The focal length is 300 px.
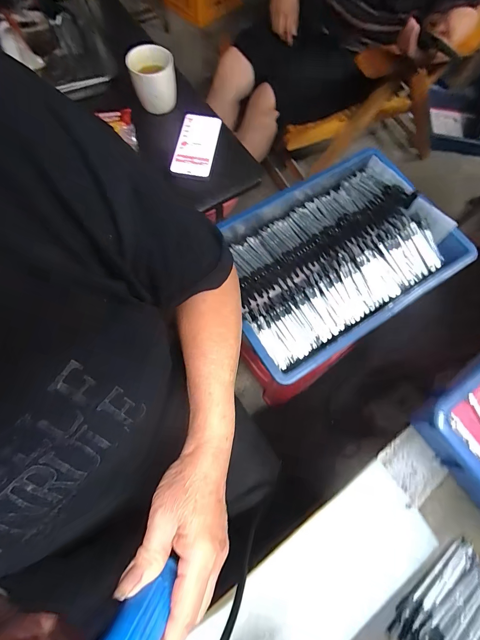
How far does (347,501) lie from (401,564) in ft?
0.222

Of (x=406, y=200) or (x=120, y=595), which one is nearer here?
(x=120, y=595)

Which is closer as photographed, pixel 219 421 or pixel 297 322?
pixel 219 421

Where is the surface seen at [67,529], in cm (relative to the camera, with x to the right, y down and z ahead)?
(-15.0, 18.2, 26.3)

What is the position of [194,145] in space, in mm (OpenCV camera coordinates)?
(-89, -342, 593)

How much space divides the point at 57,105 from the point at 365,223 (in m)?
0.565

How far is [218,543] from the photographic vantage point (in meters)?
0.214

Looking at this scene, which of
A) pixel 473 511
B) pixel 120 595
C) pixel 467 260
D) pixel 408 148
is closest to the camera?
pixel 120 595

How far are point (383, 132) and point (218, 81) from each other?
719 mm

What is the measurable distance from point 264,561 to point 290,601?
0.040 metres

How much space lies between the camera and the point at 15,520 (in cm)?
20.4

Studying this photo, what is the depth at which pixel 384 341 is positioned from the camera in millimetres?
944

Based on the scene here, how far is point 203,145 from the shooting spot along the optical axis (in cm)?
59.2

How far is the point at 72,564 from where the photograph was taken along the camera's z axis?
1.122ft

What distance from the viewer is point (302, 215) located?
58.7cm

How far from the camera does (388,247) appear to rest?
0.539 meters

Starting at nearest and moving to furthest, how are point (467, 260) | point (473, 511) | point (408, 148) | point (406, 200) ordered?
1. point (473, 511)
2. point (467, 260)
3. point (406, 200)
4. point (408, 148)

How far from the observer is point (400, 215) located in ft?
1.893

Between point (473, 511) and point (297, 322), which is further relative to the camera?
point (297, 322)

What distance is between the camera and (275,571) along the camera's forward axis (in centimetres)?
29.6

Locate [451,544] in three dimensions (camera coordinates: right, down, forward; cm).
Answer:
(21.4, 22.8, 30.7)

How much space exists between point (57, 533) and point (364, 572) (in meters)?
0.282

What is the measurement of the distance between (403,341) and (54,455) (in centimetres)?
93.0
